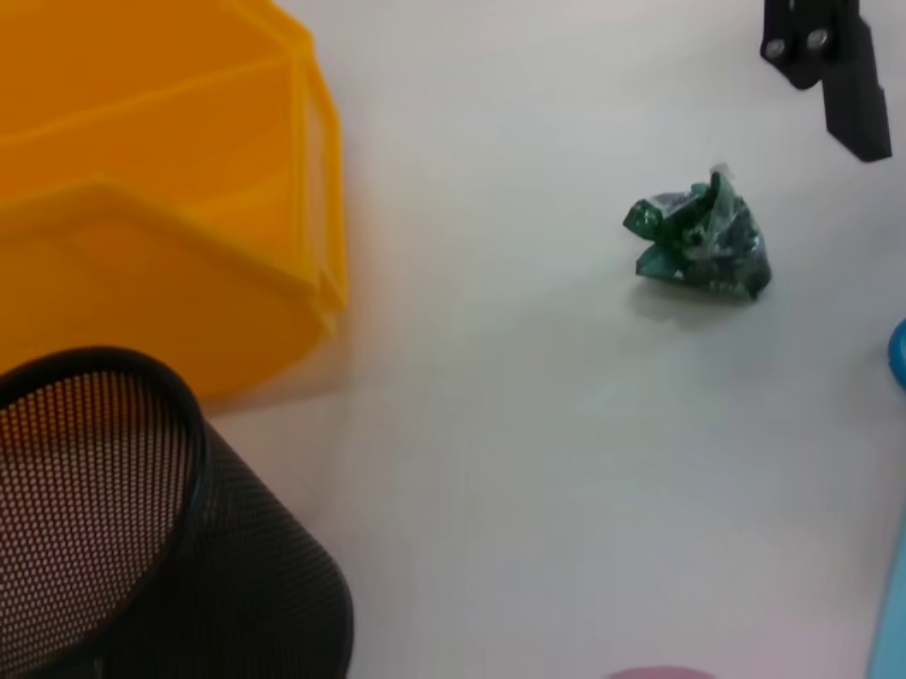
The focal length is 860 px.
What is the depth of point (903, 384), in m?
0.259
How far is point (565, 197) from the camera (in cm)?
34.4
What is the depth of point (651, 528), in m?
0.256
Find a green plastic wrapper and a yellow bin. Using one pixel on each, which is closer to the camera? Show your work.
Green plastic wrapper: at (705, 236), depth ≈ 28.1 cm
Yellow bin: at (208, 251), depth ≈ 25.3 cm
Depths: 25.3 < 28.1
Answer: yellow bin
